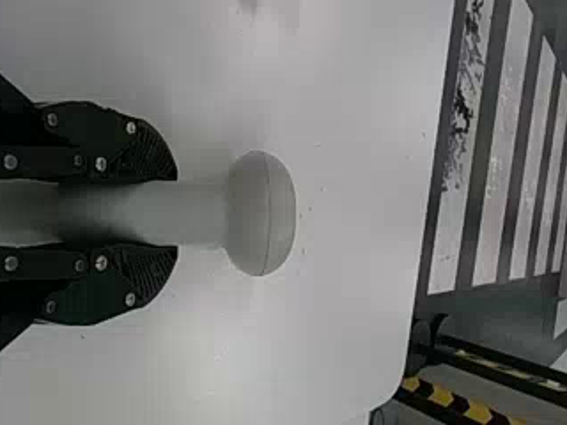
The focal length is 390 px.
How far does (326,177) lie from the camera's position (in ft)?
1.107

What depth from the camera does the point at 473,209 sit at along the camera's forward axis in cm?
262.2

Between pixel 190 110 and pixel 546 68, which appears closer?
pixel 190 110

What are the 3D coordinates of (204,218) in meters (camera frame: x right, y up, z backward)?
(-0.041, -0.003, -0.203)

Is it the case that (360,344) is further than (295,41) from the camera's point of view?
Yes

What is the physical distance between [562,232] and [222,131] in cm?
603.0

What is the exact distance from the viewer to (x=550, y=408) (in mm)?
1927

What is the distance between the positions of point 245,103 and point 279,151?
0.046 meters

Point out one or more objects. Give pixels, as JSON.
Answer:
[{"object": "scanner", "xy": [261, 213]}]

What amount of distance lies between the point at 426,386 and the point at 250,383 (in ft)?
6.981

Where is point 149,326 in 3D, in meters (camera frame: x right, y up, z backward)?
(-0.082, -0.071, -0.240)

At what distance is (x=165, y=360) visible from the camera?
0.821 ft

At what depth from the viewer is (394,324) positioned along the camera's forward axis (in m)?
0.452

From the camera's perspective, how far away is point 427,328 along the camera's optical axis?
220.1cm

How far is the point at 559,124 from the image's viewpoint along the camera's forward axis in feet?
13.715

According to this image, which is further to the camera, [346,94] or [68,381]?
[346,94]

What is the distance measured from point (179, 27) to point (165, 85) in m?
0.036

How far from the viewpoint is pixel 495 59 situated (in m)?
2.601
